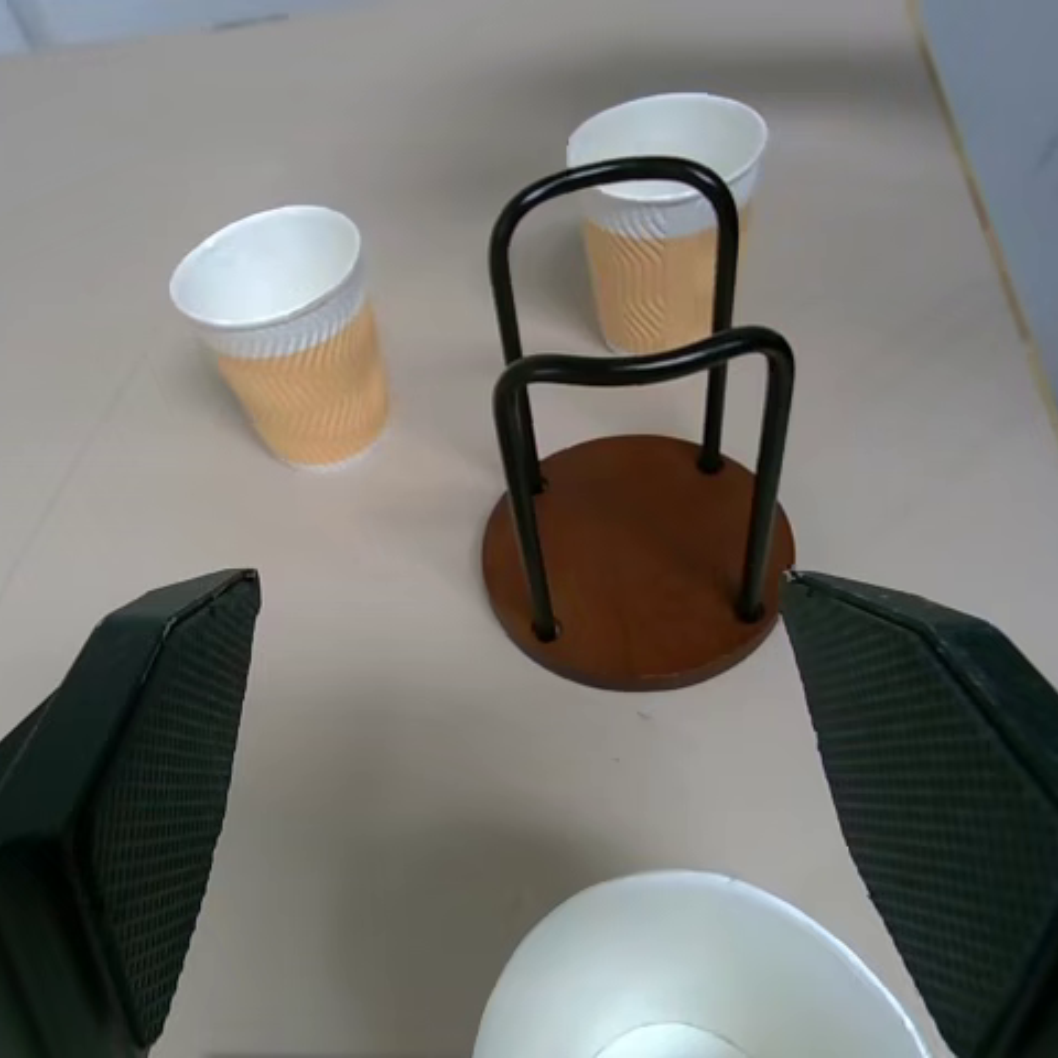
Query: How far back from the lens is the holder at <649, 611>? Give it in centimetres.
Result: 27.7 centimetres
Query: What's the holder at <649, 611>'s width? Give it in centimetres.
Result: 6.9 centimetres
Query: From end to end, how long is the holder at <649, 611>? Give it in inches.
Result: 6.0 inches
